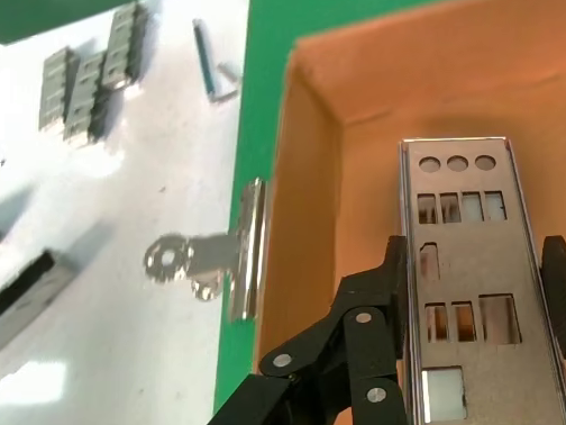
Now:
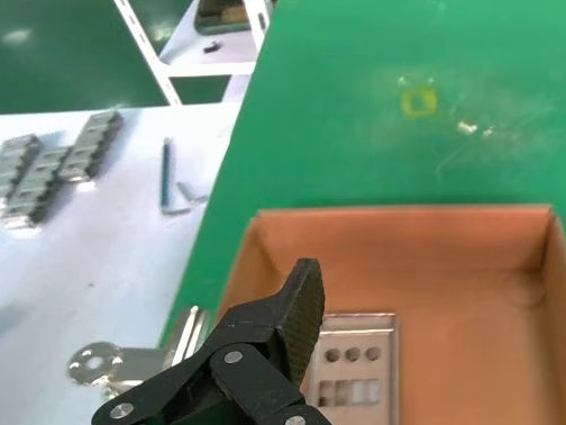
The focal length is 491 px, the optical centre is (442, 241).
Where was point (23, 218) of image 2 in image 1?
[83, 135]
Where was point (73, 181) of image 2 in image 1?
[119, 88]
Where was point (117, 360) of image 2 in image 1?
[190, 251]
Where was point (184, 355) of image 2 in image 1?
[258, 234]
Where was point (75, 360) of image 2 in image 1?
[150, 257]
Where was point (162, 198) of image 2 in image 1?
[207, 86]
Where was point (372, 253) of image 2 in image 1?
[449, 71]
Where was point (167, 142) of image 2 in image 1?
[197, 24]
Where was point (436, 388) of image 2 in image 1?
[562, 224]
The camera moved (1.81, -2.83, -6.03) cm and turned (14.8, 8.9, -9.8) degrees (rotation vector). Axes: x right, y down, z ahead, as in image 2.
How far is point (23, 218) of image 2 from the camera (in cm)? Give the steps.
Same point in image 1: (83, 135)
Lens distortion: too large to triangulate
Estimated depth ≈ 49.5 cm
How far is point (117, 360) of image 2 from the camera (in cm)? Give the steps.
Same point in image 1: (190, 251)
Lens distortion: small
Corrected for the turn = (190, 251) rotated by (-14.8, -8.9, 9.8) degrees = (66, 332)
Shift in x = 66 − 117 = -51 px
Pixels from centre = 66 − 442 = -376 px
Depth = (focal length × move right − pixels from centre × move ahead) / shift = (491 × 1.81 − (-376) × (-6.03)) / (-51) = (888.71 − 2267.28) / (-51) = -1378.57 / (-51) = 27.0 cm
